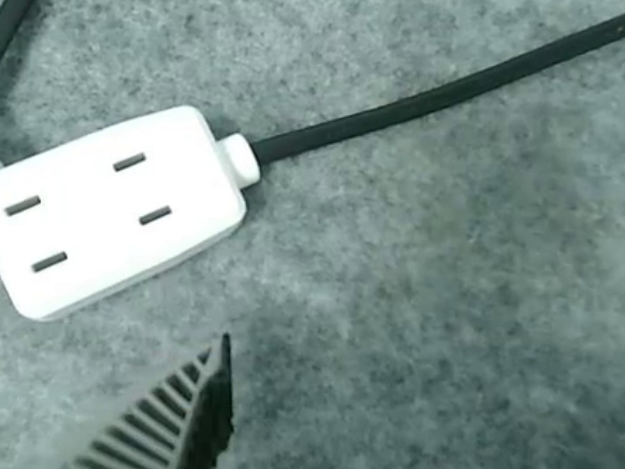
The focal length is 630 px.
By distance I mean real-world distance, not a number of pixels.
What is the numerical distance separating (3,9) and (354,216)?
0.092 meters

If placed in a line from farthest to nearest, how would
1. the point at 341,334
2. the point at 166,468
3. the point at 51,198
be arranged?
the point at 341,334 → the point at 51,198 → the point at 166,468

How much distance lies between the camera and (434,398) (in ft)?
0.491

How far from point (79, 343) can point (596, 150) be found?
13.4cm

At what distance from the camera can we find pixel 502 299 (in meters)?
0.155

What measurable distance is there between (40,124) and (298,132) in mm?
59

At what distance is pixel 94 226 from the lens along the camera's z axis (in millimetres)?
122

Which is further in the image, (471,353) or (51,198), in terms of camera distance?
(471,353)

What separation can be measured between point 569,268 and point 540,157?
2.8 centimetres

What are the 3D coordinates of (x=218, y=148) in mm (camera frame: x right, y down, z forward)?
(-20, -18, 133)

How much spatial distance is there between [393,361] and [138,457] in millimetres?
75

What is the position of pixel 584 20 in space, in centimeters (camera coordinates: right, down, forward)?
(7.0, -5.5, 16.7)

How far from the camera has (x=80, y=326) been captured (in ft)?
0.458

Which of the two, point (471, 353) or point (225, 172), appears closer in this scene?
point (225, 172)

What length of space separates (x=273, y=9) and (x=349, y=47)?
0.021 metres

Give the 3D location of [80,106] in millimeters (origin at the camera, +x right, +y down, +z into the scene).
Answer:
(-54, -30, 146)

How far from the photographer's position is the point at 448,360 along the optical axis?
5.96 inches

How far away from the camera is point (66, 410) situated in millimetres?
137

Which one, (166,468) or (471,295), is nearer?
(166,468)

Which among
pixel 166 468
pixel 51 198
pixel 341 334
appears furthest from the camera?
pixel 341 334

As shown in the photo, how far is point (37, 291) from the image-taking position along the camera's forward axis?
11.8cm

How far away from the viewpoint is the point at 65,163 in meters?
0.123

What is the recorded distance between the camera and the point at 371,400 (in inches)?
5.80
